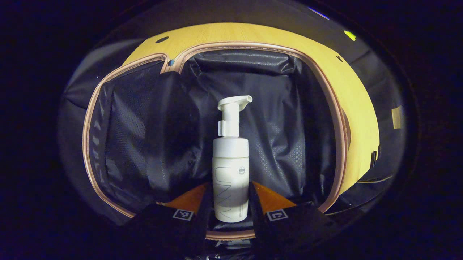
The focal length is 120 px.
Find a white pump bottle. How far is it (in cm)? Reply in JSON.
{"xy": [230, 169], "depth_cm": 10.1}
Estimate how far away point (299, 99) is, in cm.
17.9
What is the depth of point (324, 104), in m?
0.137
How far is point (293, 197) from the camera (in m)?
0.163
